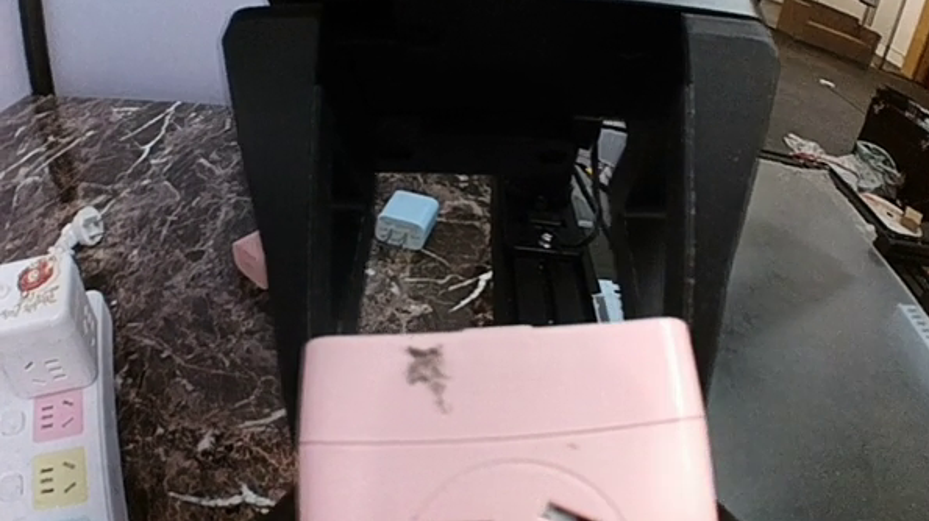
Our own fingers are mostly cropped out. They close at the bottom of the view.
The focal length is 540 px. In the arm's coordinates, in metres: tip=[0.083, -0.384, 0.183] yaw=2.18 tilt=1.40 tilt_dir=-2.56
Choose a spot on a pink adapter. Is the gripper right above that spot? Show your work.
Pink adapter: at (516, 462)
Spot straight below the gripper: (499, 510)
Error right in the picture ≈ -0.003 m
Error up in the picture ≈ -0.009 m, after correcting for the viewing angle (in raw pixels, the point is above the landing spot)
Picture right, in the arm's axes = (cos(yaw), sin(yaw)) = (cos(2.18), sin(2.18)) = (-0.572, 0.820)
Picture up, in the arm's axes = (-sin(yaw), cos(yaw)) = (-0.820, -0.572)
Move = error right * picture right + error up * picture up = -0.003 * (-0.572, 0.820) + (-0.009) * (-0.820, -0.572) = (0.009, 0.003) m
Goal = tip + move = (0.083, -0.384) + (0.009, 0.003) = (0.092, -0.381) m
Length of the move = sqrt(0.009^2 + 0.003^2) = 0.009 m
Lined up (within 0.02 m)? 0.009 < 0.02, so yes
